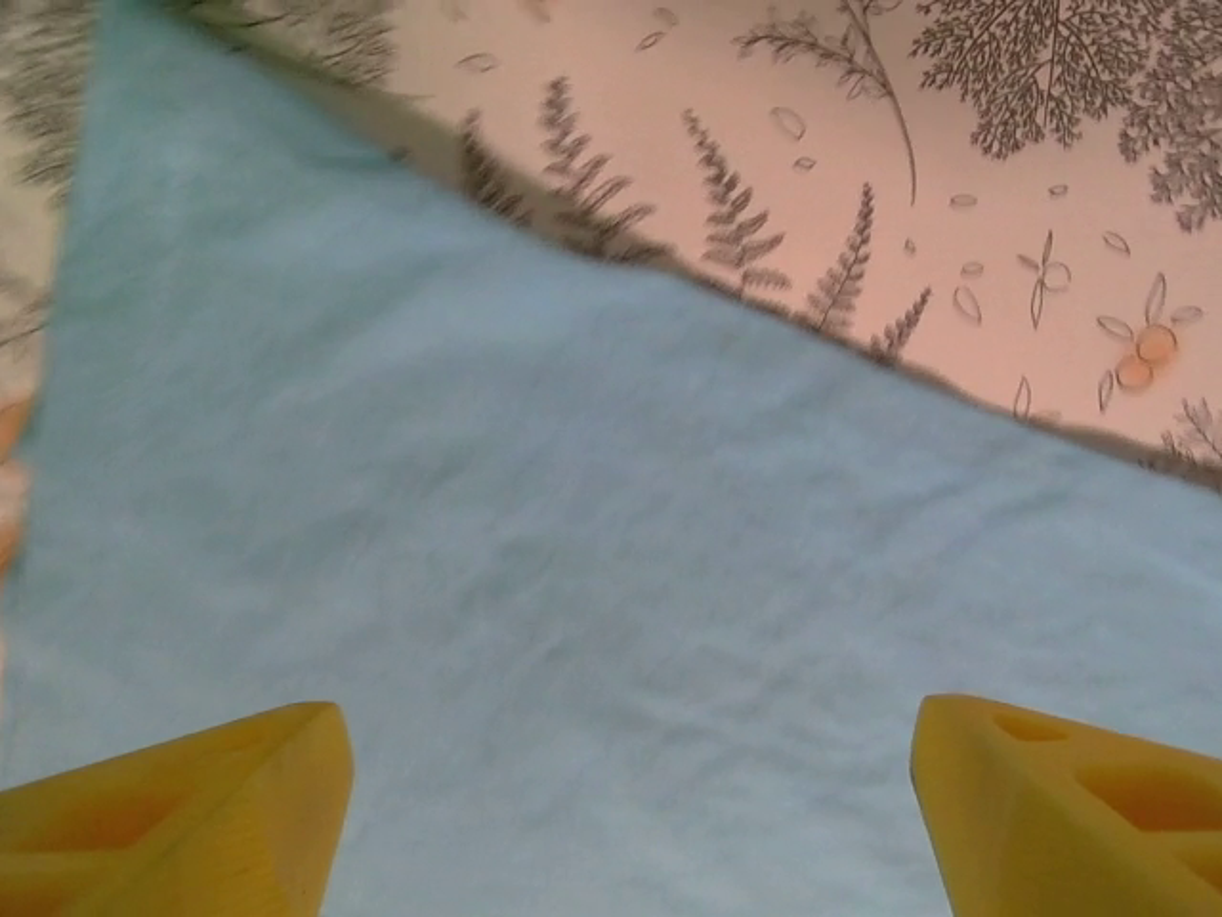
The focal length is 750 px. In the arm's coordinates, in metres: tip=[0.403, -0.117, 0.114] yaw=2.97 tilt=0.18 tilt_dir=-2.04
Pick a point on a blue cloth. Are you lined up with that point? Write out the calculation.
Blue cloth: pixel (631, 564)
Going straight down, the gripper lands at: (607, 489)
Gap right in the picture ~ 0.006 m
Gap up in the picture ~ -0.021 m
Picture right, in the arm's axes = (cos(yaw), sin(yaw)) = (cos(2.97), sin(2.97)) = (-0.985, 0.171)
Picture up, in the arm's axes = (-sin(yaw), cos(yaw)) = (-0.171, -0.985)
Move = gap right * picture right + gap up * picture up = 0.006 * (-0.985, 0.171) + (-0.021) * (-0.171, -0.985) = (-0.002, 0.022) m
Goal = tip + move = (0.403, -0.117) + (-0.002, 0.022) = (0.401, -0.095) m
Distance to move = sqrt((-0.002)**2 + 0.022**2) = 0.022 m
Lined up (within 0.02 m)? 0.022 >= 0.02, so no
